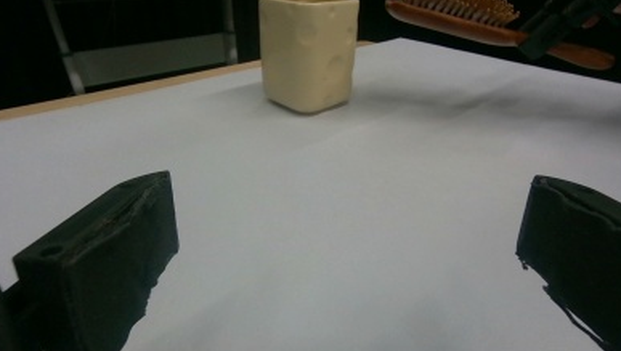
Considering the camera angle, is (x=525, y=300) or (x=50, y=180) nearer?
(x=525, y=300)

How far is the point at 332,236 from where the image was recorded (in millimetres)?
219

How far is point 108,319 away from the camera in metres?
0.065

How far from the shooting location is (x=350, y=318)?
0.560ft

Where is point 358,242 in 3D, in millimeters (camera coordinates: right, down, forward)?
(30, 42, 215)

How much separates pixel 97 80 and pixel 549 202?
184.8 centimetres

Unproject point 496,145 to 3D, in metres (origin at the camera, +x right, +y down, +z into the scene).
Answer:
(0.178, -0.029, 0.330)

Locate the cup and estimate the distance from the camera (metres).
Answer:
(308,48), 0.332 metres

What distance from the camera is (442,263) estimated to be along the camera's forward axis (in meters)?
0.201

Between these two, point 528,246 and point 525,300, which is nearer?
point 528,246

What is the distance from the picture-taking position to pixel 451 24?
343 mm

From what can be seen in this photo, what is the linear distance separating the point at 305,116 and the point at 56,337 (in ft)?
1.084

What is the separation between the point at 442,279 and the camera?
7.55 inches

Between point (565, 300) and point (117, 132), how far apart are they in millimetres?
359

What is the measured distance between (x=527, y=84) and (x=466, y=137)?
0.741ft

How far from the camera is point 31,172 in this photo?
27.2 centimetres

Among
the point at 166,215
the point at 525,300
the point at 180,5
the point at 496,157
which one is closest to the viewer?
the point at 166,215

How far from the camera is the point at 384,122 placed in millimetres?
366
